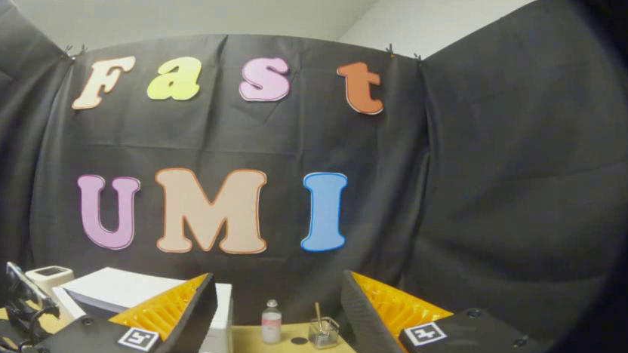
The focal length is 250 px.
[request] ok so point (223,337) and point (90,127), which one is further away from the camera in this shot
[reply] point (90,127)
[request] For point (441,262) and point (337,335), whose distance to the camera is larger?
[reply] point (441,262)
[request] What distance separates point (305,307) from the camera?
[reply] 73.4 centimetres
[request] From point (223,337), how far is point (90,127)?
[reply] 90.5 centimetres
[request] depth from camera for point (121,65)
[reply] 65.8 centimetres
